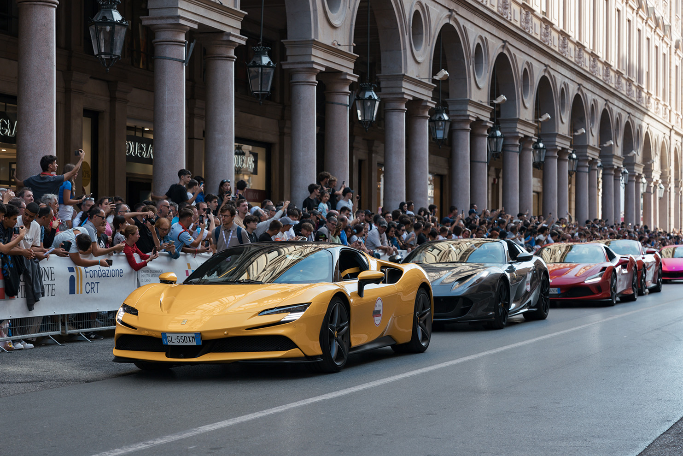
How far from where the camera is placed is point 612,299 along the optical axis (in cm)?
1994

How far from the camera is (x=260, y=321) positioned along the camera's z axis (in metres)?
8.46

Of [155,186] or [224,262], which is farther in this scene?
[155,186]

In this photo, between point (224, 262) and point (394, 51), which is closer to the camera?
point (224, 262)

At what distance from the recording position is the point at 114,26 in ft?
49.3

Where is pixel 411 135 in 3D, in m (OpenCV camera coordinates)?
(2.12, -2.77, 28.84)

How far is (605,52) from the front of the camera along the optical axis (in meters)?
54.6

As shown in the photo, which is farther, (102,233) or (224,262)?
(102,233)

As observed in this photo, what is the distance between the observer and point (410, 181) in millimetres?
29062

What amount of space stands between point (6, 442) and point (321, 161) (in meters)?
28.7

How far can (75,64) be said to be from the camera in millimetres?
22766

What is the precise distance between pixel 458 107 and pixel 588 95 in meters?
19.6

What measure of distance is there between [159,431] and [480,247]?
9629 millimetres

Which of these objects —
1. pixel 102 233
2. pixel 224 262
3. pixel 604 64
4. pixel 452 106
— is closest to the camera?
pixel 224 262

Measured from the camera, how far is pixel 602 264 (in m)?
20.0

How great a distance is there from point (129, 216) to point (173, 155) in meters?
4.34

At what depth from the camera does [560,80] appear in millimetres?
43938

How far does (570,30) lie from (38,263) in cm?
3964

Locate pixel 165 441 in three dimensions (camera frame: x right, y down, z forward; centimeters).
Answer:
(-111, 135, 607)

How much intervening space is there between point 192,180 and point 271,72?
438 cm

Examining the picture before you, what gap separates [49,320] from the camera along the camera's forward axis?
38.2 ft

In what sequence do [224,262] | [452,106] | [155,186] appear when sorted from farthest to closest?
[452,106] → [155,186] → [224,262]

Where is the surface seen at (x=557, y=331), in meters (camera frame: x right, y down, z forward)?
(3.14, 1.51, 13.92)
